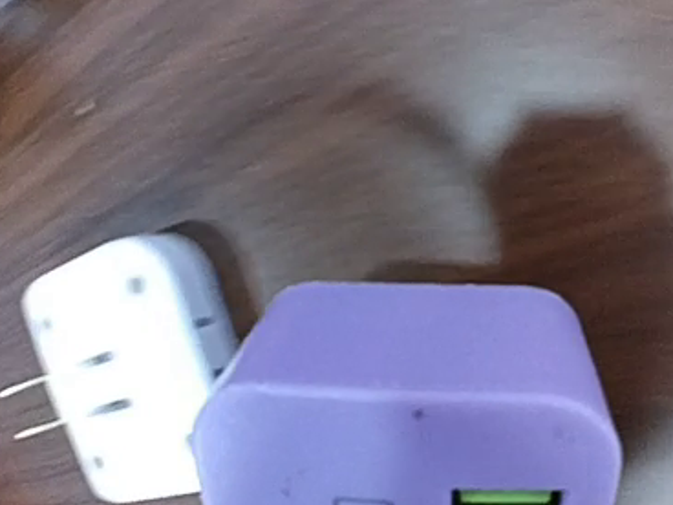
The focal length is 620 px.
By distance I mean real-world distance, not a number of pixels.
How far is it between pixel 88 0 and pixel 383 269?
115 millimetres

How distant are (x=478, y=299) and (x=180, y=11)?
4.40 inches

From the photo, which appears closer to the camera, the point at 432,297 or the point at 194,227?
the point at 432,297

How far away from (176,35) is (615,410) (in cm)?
13.8

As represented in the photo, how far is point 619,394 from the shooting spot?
12.0 cm

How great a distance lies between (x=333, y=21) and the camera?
135 mm

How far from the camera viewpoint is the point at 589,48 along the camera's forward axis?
0.116 meters

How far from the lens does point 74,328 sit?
151mm

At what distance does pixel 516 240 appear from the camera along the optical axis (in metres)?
0.125

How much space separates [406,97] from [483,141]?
1.9 centimetres

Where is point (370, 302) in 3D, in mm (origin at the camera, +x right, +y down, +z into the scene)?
(5, 7, 84)

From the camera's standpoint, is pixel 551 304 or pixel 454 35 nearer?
pixel 551 304

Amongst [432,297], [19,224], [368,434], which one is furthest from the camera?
[19,224]

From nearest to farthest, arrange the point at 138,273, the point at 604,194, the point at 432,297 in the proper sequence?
the point at 432,297, the point at 604,194, the point at 138,273

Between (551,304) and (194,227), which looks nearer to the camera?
(551,304)

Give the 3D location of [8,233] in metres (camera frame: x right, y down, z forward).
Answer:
(-0.105, -0.006, 0.180)

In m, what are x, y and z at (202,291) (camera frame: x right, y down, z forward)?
(-0.032, 0.009, 0.147)

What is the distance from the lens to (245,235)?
0.485ft

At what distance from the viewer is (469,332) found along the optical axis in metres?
0.075

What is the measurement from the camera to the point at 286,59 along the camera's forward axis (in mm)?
140

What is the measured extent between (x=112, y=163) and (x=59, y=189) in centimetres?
2.2

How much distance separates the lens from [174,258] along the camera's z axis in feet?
0.467
